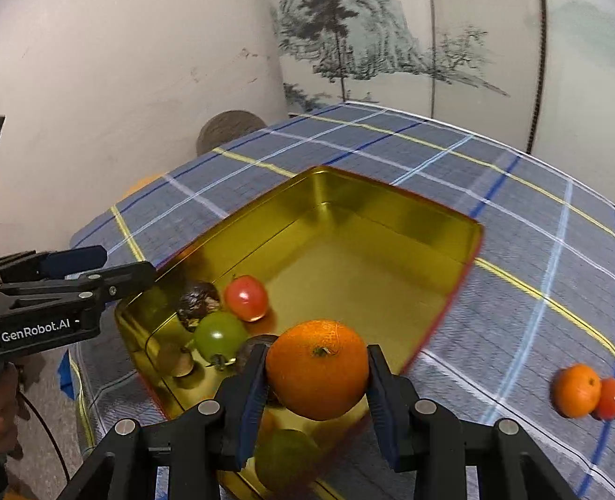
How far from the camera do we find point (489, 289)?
20.2 centimetres

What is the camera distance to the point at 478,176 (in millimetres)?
337

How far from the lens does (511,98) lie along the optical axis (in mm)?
600

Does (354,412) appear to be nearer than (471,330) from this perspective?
Yes

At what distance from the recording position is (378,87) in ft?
3.710

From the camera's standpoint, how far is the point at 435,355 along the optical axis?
171mm

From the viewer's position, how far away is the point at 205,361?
0.619 feet

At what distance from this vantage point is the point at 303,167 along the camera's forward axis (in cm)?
39.2

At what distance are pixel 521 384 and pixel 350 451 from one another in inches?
4.90

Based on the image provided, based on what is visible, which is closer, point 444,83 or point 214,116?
point 444,83

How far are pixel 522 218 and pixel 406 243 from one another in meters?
0.162

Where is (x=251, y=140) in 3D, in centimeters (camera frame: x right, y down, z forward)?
(-10.7, -21.1, 51.7)

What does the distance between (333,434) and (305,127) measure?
1.717ft

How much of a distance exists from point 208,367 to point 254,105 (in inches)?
68.64

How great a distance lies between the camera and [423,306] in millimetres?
200

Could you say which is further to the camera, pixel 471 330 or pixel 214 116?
pixel 214 116

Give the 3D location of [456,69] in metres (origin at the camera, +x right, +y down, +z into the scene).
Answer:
(0.510, -0.652, 0.768)
